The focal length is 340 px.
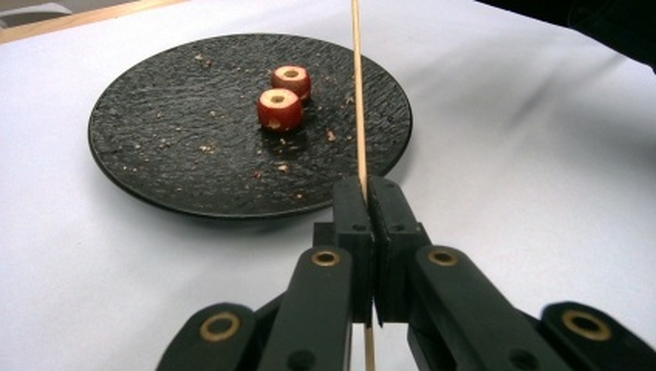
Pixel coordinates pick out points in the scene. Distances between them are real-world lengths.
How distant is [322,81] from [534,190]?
0.567ft

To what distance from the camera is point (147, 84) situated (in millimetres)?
240

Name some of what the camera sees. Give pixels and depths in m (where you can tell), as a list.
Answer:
- skewer (356, 76)
- plate (153, 155): 0.197 m

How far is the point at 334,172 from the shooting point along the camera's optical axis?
0.196 meters

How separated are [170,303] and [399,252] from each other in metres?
0.123

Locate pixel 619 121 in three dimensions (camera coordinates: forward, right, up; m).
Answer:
(0.280, 0.247, 0.054)

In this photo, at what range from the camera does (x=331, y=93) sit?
26.1 centimetres

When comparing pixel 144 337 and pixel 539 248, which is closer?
pixel 144 337

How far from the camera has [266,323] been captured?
6.4 cm

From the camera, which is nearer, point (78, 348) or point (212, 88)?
point (78, 348)

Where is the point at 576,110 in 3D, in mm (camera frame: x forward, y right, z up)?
(288, 217, 65)

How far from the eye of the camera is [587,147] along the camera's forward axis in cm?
25.2

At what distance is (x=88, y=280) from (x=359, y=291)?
0.145 m

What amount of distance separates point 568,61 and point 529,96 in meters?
0.107

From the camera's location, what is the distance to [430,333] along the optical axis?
6.8 cm

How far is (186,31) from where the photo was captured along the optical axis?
0.347m

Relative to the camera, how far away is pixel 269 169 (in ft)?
0.658

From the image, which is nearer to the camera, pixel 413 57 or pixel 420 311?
pixel 420 311
